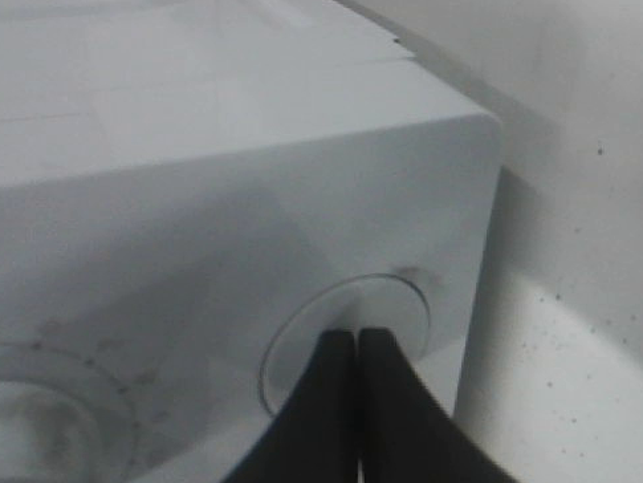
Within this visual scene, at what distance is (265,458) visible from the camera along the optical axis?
0.080 m

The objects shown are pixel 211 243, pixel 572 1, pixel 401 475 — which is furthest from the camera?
pixel 572 1

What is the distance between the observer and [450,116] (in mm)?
111

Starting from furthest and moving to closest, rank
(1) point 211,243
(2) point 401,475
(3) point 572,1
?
1. (3) point 572,1
2. (1) point 211,243
3. (2) point 401,475

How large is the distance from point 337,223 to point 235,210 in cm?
1.8

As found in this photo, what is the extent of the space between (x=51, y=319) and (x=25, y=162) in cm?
2.2

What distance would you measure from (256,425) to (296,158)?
2.03 inches

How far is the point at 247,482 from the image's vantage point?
75mm

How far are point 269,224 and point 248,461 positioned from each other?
36 millimetres

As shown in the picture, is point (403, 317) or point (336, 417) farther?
point (403, 317)

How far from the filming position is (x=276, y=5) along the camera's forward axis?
0.545ft

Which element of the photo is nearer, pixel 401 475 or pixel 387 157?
pixel 401 475

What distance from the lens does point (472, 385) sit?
0.173 m

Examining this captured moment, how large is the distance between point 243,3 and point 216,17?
0.054 ft

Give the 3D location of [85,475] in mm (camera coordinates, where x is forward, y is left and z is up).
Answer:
(93, 32, -31)

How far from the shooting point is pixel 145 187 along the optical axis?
0.091 metres

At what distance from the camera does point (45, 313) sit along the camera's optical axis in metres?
0.094

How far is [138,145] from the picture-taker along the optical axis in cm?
9.5

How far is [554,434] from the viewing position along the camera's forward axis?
0.148 meters

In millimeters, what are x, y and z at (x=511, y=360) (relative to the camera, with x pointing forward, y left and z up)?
(157, -45, -28)

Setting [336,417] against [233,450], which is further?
[233,450]

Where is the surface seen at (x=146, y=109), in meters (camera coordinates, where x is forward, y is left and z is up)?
(0.106, 0.028, 0.021)

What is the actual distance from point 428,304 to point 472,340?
0.155ft
